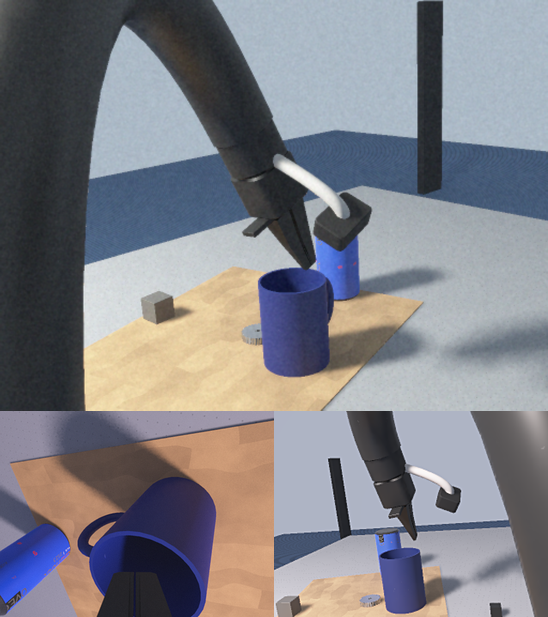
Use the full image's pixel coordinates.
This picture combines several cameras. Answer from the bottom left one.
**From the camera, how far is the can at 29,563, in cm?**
25.9 centimeters

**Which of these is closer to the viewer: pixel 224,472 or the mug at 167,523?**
the mug at 167,523

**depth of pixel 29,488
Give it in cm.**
30.3 centimeters

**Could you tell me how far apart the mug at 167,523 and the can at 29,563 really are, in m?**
0.209 meters

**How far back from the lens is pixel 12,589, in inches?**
9.3 inches

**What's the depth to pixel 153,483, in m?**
0.219 meters

